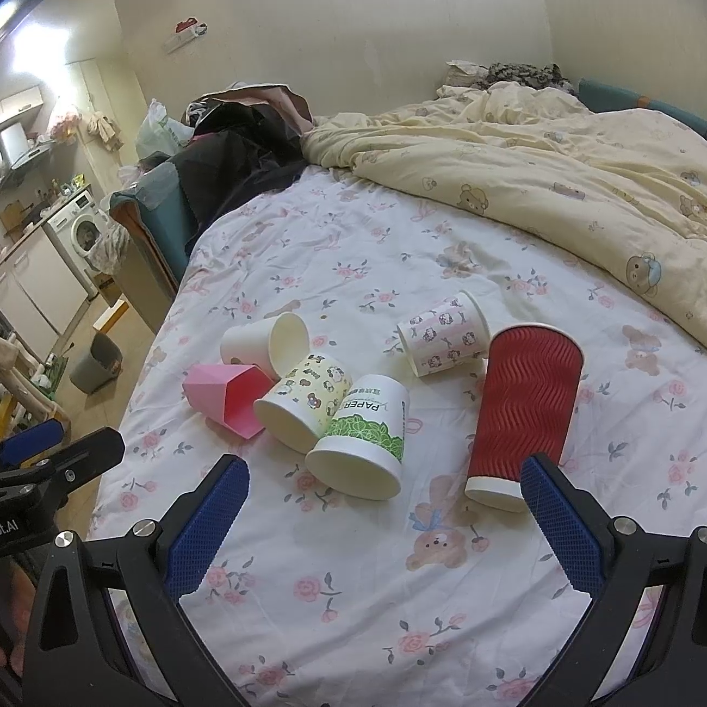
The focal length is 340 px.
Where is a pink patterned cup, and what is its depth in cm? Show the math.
Position in the image: (445, 332)
Edges: (406, 353), (484, 318)
Apparent size = sqrt((484 - 406)^2 + (353 - 318)^2) = 85 px
True size ≈ 7.5 cm
Depth = focal length * true size / apparent size = 340 * 7.5 / 85 = 30.0 cm
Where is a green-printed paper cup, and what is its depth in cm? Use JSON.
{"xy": [364, 441], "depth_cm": 22.1}
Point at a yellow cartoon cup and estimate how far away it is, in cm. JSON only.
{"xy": [304, 403], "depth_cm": 25.4}
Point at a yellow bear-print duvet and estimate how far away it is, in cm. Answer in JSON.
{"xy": [616, 180], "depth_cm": 42.0}
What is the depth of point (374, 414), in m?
0.24
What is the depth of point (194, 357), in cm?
37.6
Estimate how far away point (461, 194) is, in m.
0.49
